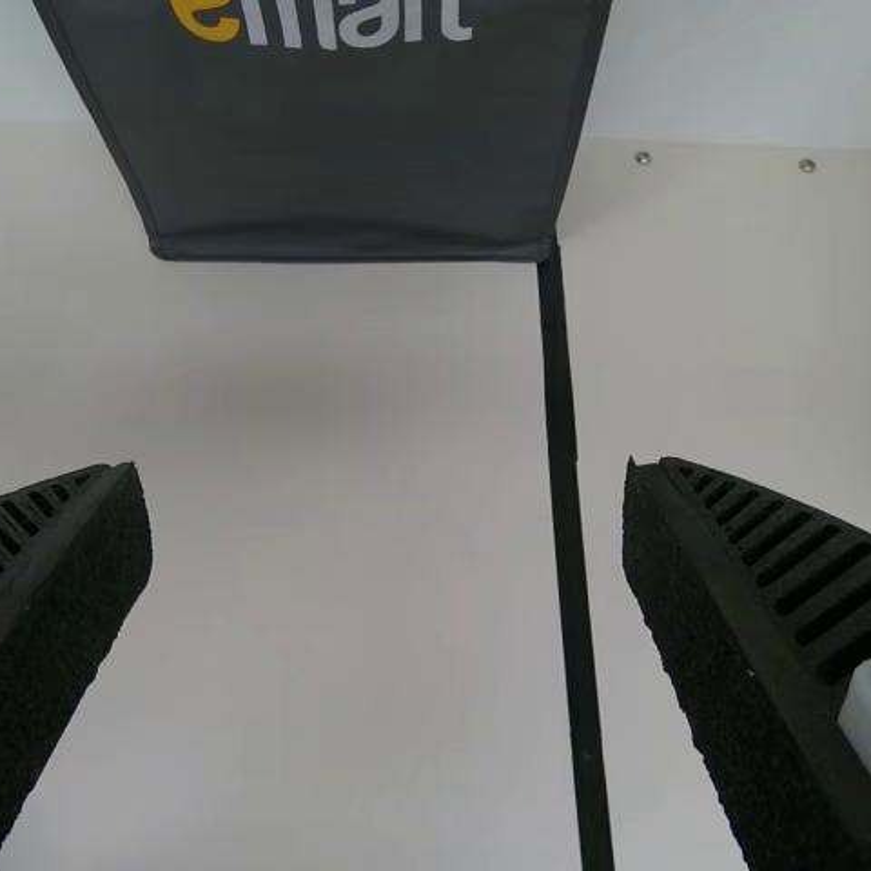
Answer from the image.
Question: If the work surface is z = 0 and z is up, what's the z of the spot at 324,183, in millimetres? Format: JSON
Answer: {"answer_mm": 80}

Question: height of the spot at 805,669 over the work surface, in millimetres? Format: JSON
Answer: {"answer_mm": 358}

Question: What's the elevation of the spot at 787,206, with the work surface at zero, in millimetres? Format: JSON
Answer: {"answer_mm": 0}

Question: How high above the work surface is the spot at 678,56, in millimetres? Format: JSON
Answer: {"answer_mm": 80}

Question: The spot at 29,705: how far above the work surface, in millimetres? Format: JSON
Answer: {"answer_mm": 344}

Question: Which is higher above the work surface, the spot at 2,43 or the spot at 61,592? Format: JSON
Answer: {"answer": "spot at 61,592"}

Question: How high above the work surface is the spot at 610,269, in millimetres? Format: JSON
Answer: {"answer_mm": 0}

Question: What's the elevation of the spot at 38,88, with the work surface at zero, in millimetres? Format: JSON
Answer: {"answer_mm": 31}

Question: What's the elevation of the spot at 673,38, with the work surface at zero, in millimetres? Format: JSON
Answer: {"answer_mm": 95}

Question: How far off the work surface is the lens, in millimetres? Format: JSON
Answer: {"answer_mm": 431}

